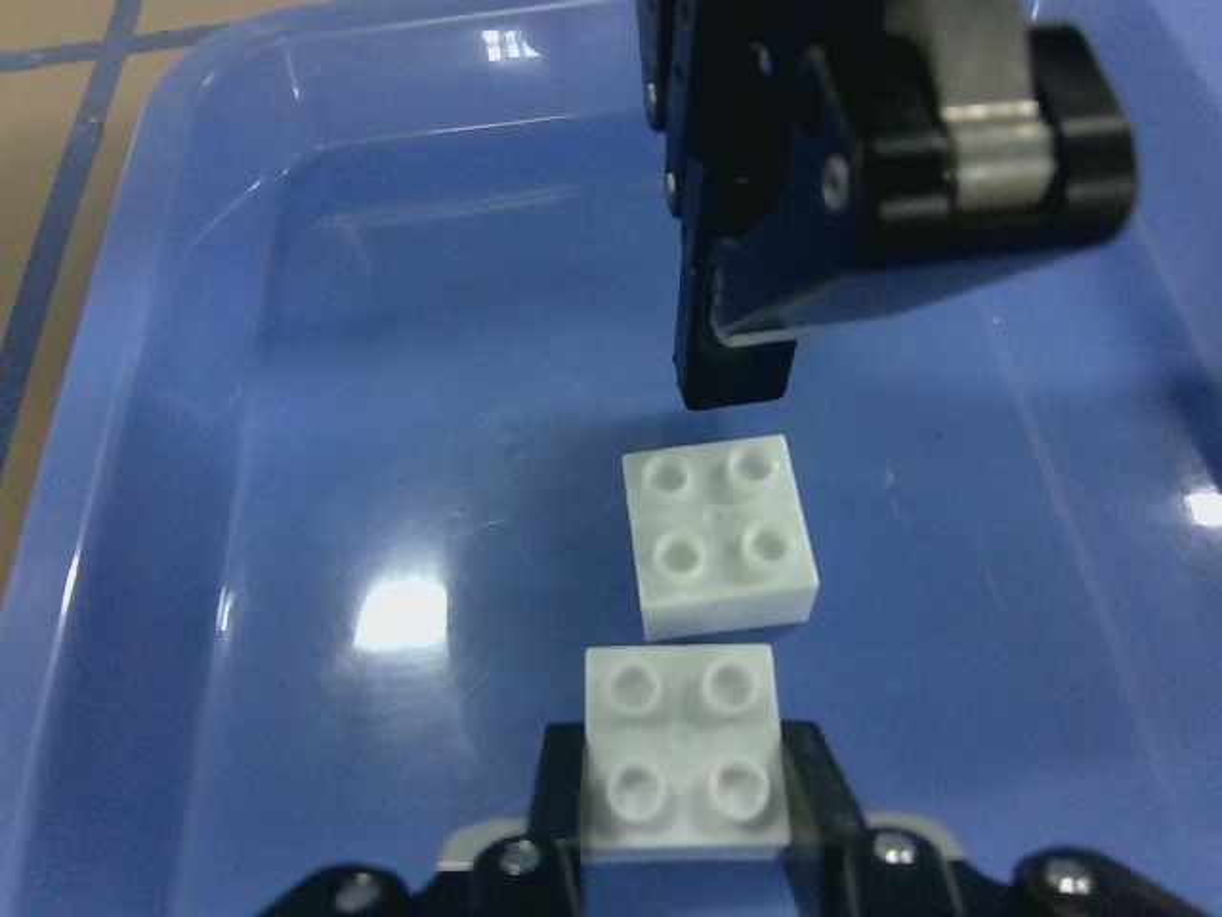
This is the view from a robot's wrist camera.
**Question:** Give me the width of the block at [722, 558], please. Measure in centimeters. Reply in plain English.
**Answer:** Approximately 3.1 centimetres.

